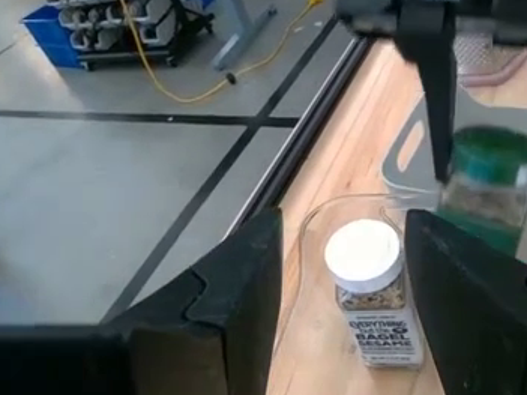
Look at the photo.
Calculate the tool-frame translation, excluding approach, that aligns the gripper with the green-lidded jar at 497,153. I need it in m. 0.079 m right, 0.022 m down.
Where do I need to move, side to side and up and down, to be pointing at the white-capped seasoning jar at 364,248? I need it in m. 0.025 m right, 0.096 m down.
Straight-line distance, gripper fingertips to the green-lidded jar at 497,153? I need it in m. About 0.139 m.
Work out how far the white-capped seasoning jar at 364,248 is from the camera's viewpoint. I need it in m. About 0.285 m.
